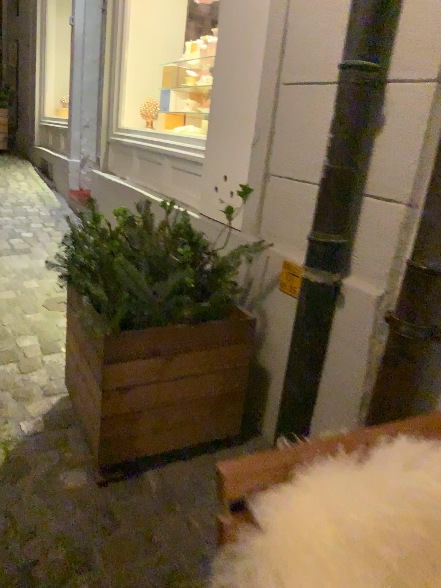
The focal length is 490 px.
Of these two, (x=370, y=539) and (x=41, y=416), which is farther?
(x=41, y=416)

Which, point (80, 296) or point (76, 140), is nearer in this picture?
point (80, 296)

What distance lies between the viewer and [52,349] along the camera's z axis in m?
2.23

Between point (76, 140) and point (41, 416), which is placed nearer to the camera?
point (41, 416)

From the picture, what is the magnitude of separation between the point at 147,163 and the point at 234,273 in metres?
1.53

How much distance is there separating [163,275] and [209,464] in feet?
2.25

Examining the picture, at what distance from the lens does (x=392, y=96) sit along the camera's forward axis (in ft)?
4.38

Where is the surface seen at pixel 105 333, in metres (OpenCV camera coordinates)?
(-0.32, 0.13, 1.39)

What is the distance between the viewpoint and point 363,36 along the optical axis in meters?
1.29

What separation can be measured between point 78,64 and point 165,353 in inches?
144

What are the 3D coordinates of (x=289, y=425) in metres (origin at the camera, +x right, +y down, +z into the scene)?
(0.23, 0.46, 1.62)

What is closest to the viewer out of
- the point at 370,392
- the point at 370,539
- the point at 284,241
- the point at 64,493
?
the point at 370,539

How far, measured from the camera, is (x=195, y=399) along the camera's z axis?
5.44 feet

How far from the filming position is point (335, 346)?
1.53m

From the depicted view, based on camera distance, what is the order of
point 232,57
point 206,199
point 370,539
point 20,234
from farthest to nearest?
point 20,234
point 206,199
point 232,57
point 370,539

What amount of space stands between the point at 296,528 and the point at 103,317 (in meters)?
0.98

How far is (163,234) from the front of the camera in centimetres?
171

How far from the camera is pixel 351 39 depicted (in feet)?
4.28

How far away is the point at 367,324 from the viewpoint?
143 centimetres

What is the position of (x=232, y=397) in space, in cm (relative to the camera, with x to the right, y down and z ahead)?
(4, 39, 174)

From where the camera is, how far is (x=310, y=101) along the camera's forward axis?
5.37 feet

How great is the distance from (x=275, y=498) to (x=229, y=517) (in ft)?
0.21

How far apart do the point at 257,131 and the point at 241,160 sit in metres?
0.18
